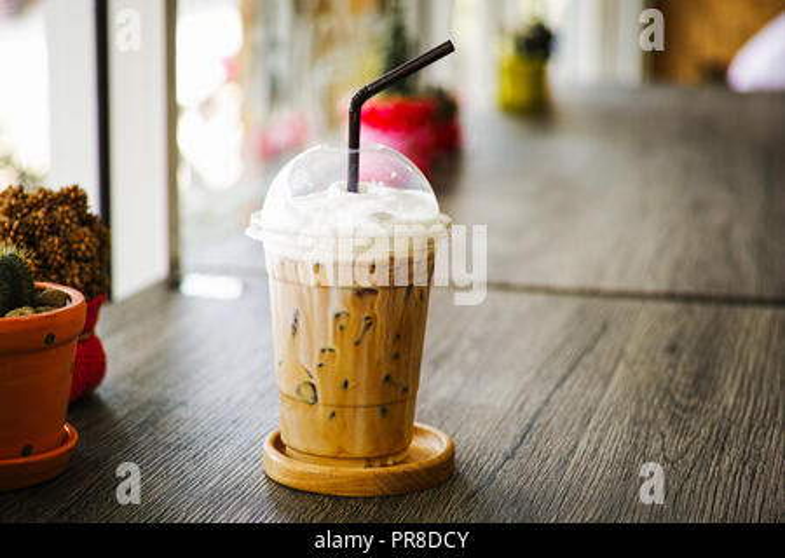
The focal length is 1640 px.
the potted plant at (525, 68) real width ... 6.8 cm
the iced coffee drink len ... 15.4 cm
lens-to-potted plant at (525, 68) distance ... 232.8 cm
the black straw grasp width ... 0.7 cm
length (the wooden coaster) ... 9.4 cm
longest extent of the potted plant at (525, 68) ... 13.1 cm
